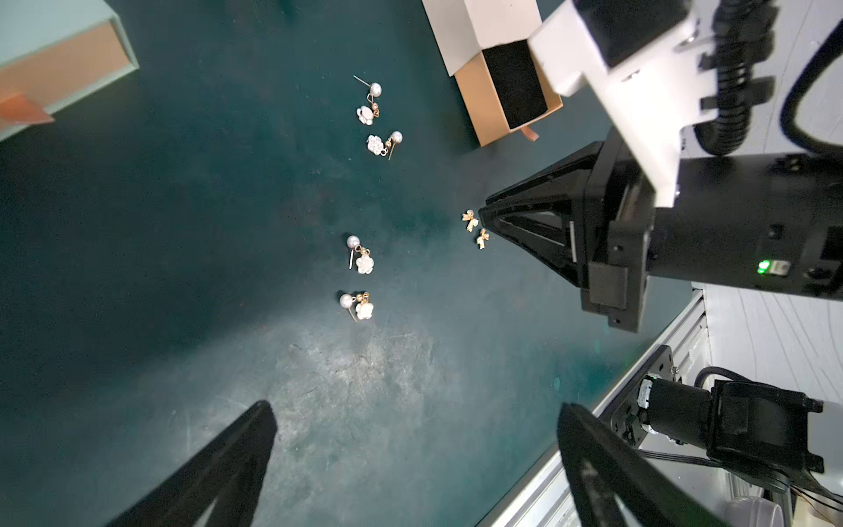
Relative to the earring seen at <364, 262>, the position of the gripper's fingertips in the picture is lower.
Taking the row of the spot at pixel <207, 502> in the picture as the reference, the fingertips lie above it.
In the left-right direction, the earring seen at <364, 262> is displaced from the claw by 3.4 cm left.
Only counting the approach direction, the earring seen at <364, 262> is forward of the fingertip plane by 10.2 cm.
